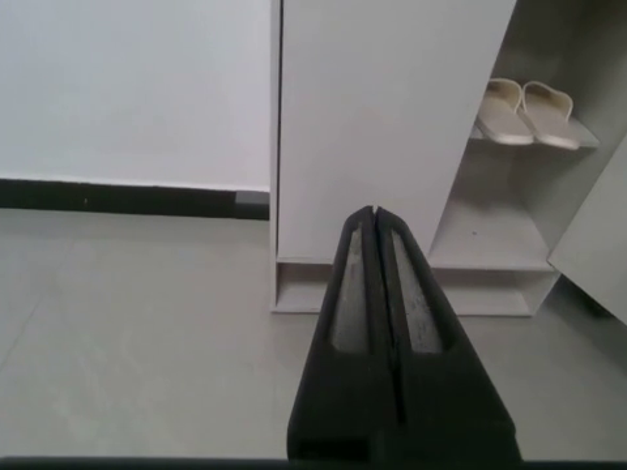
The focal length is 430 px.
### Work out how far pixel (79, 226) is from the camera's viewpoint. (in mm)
875 millimeters

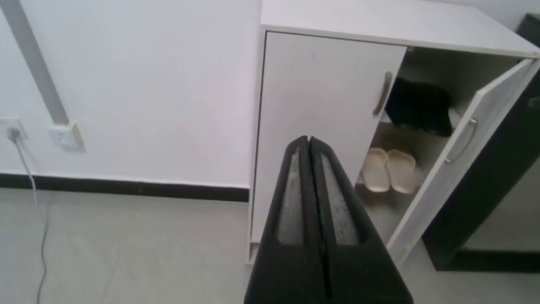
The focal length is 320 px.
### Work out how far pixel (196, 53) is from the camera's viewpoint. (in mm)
802 millimeters

